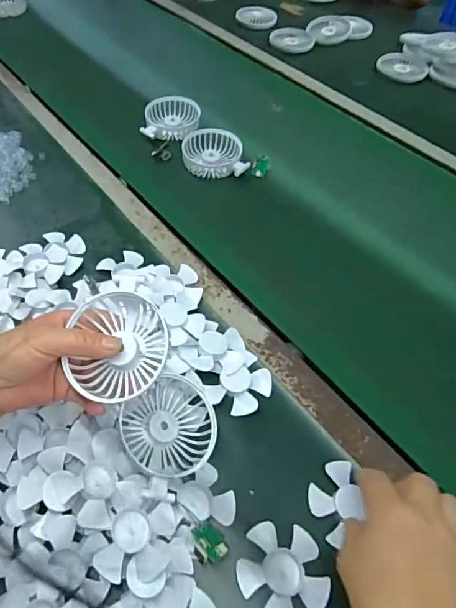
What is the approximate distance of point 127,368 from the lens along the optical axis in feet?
1.243

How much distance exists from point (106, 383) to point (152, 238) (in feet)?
0.880

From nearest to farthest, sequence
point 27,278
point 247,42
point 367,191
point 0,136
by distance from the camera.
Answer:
point 27,278 < point 0,136 < point 367,191 < point 247,42

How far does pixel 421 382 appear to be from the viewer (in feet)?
1.726

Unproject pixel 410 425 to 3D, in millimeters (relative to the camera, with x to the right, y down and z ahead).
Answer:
(179, 119, 510)

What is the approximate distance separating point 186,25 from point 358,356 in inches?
35.41

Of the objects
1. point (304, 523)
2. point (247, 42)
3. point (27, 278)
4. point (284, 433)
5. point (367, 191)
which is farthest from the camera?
point (247, 42)

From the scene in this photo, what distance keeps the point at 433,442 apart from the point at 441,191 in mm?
409

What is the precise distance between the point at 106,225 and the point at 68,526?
1.193ft

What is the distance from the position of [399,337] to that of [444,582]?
0.290 metres

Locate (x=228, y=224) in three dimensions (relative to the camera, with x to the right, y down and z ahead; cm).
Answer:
(-0.3, -11.1, 63.3)

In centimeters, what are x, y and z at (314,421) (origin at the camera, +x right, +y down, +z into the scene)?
(7.9, 11.2, 47.9)

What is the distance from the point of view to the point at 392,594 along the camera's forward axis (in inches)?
12.06

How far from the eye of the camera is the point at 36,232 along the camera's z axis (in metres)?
0.573

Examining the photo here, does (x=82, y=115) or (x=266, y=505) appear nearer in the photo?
(x=266, y=505)

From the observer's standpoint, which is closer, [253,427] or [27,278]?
[253,427]

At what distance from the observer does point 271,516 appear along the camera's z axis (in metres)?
0.427

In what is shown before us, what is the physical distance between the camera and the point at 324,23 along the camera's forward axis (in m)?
1.003

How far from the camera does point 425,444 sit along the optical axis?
501mm

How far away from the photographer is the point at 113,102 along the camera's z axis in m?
1.001

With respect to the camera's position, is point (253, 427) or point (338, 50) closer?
point (253, 427)

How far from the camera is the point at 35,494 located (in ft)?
1.274

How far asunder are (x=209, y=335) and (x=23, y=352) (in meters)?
0.220
